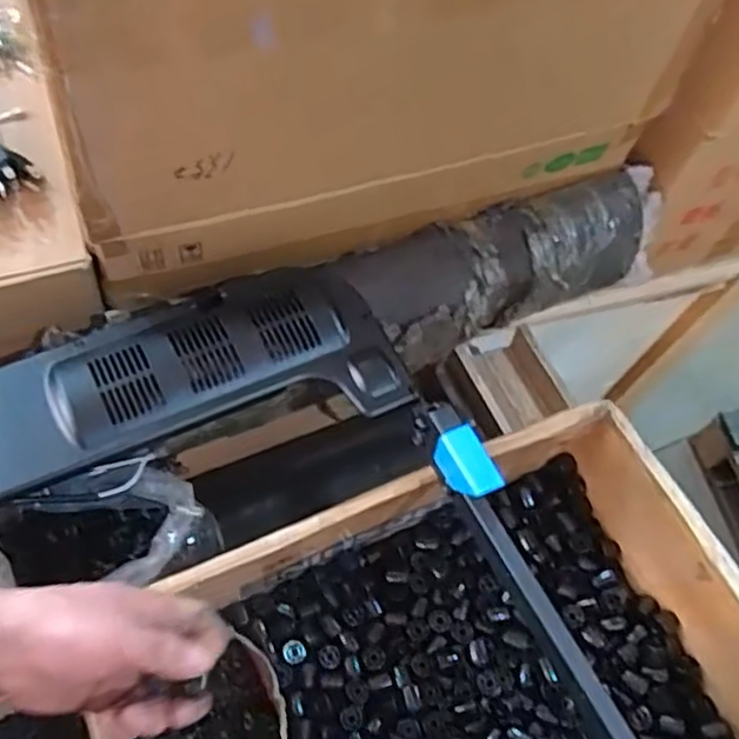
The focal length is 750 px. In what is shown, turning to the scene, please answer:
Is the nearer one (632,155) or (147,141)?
(147,141)

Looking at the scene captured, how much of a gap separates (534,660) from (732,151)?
1.778ft

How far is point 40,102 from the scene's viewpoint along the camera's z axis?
2.379 ft

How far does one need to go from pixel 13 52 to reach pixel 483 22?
1.573ft

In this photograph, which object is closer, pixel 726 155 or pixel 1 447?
pixel 1 447

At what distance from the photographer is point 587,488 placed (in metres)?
0.79

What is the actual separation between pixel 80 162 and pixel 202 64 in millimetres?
114

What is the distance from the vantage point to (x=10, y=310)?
25.15 inches

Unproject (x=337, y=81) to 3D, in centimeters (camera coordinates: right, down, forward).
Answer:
(-3.0, -21.3, 58.0)

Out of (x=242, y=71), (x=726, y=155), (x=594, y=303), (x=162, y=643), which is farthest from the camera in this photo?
(x=594, y=303)

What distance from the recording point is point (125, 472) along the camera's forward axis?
0.63m

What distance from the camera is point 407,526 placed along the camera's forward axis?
2.473 feet

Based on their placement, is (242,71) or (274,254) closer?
(242,71)

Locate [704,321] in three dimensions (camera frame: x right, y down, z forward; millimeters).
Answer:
(501, -66, 1268)

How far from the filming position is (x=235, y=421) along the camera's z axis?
0.68 metres

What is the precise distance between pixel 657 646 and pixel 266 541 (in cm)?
38.1

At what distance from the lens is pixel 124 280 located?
0.68 metres

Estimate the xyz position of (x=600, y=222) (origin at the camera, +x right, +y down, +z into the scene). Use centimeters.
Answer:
(22.3, -14.3, 81.7)

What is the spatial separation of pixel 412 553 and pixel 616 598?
189 millimetres

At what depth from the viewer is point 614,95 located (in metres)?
0.72

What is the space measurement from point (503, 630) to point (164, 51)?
570 millimetres

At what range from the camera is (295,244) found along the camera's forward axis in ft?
2.38

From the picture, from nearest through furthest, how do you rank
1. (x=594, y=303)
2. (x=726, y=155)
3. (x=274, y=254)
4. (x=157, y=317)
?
(x=157, y=317)
(x=274, y=254)
(x=726, y=155)
(x=594, y=303)
